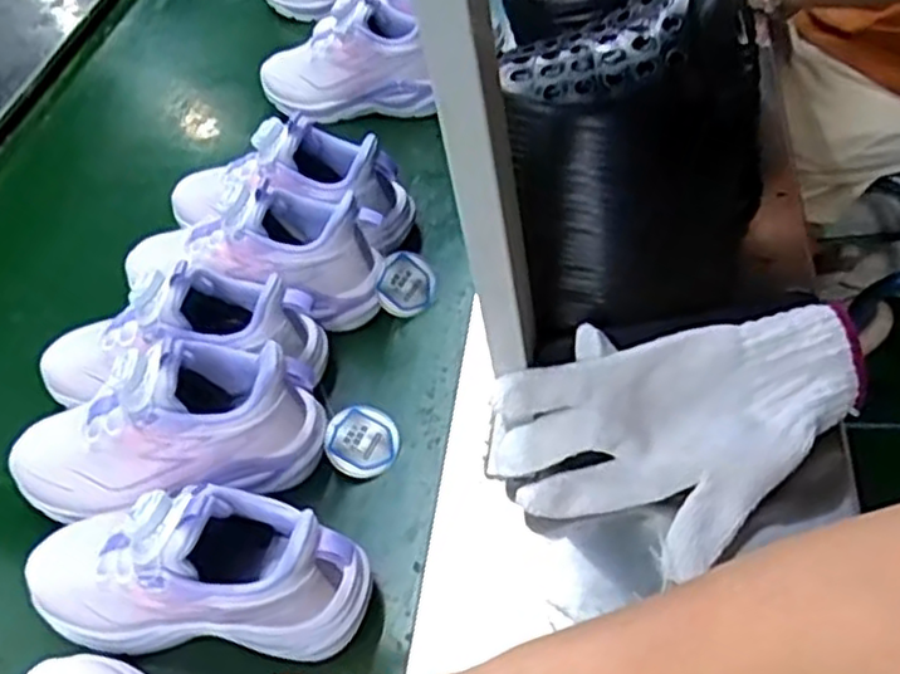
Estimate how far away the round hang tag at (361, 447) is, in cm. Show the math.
Opposite edges: (324, 442), (400, 442)
Physical size across the view ≈ 5.2 cm
Size in the image = 400 - 324 = 76 px
Focal length ≈ 830 px
Depth = focal length × physical size / size in the image = 830 × 5.2 / 76 = 56.8 cm
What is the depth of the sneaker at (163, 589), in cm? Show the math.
Opposite edges: (26, 563), (372, 578)
Physical size across the view ≈ 19.4 cm
Size in the image = √((372 - 26)² + (578 - 563)²) = 346 px
Depth = focal length × physical size / size in the image = 830 × 19.4 / 346 = 46.5 cm
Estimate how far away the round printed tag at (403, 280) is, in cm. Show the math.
Opposite edges: (405, 250), (405, 318)
Physical size across the view ≈ 5.3 cm
Size in the image = 318 - 250 = 68 px
Depth = focal length × physical size / size in the image = 830 × 5.3 / 68 = 64.7 cm
